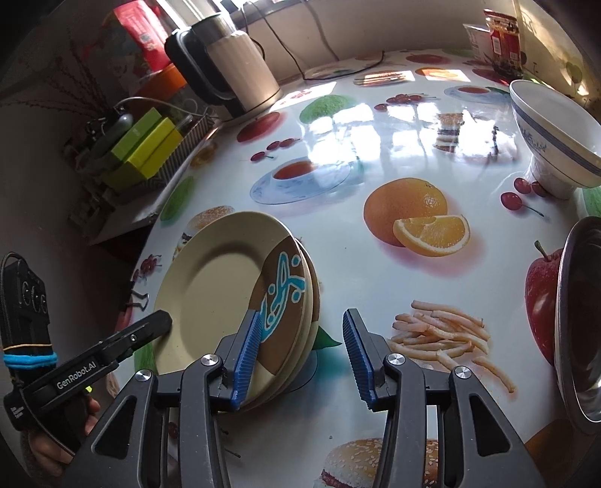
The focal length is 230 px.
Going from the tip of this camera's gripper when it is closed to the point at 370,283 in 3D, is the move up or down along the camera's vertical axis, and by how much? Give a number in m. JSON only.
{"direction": "up", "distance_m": 0.019}

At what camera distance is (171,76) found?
378 millimetres

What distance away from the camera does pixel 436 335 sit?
0.356 ft

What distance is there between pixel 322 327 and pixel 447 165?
0.166 m

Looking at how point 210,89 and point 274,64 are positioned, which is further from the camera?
point 274,64

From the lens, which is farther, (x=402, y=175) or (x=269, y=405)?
(x=402, y=175)

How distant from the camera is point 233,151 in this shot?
0.325m

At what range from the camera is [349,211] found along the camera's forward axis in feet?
0.577

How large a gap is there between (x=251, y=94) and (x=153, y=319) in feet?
1.318

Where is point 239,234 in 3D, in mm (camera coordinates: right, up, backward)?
(-43, 15, -162)

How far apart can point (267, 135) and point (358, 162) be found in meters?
0.171

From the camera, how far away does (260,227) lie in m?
0.152

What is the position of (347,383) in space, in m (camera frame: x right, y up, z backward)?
(0.027, -0.074, -0.117)

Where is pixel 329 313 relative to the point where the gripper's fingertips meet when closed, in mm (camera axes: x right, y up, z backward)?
(18, -1, -14)

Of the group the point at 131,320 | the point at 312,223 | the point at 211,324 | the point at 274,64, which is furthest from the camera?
the point at 274,64

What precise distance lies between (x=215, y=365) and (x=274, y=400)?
80mm

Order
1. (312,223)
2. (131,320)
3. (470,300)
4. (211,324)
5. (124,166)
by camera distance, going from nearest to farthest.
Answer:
(470,300), (211,324), (312,223), (131,320), (124,166)

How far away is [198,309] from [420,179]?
8.05 inches

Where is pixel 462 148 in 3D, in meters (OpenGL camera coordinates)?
(0.150, 0.099, -0.157)

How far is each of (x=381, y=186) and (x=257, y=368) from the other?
16.0 centimetres

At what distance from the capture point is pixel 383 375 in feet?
0.212

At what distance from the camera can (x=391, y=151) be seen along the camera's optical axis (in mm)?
189

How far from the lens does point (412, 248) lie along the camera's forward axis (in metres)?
0.140

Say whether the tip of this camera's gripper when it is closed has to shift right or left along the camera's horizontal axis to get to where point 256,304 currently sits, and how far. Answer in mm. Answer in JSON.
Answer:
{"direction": "left", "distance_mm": 28}

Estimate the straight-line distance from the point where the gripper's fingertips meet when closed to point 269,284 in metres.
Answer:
0.028

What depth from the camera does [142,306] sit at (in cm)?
24.2

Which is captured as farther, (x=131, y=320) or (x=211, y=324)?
(x=131, y=320)
